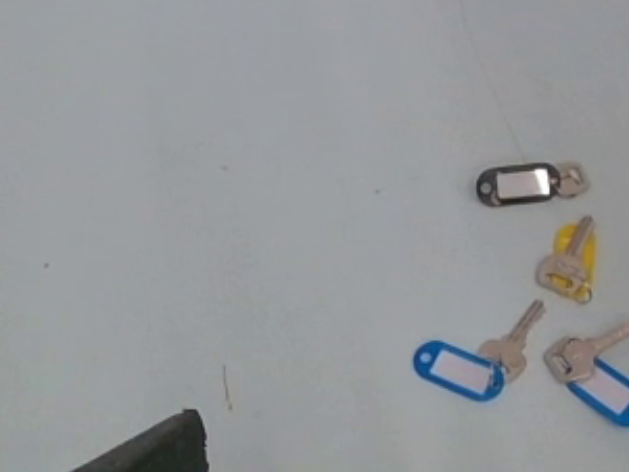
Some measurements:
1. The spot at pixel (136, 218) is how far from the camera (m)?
0.496 m
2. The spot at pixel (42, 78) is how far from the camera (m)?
0.572 m
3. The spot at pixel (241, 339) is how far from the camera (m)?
0.438 m
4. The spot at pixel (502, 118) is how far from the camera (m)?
0.502 m
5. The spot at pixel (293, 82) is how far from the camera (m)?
0.542 m
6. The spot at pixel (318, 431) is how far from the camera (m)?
0.401 m
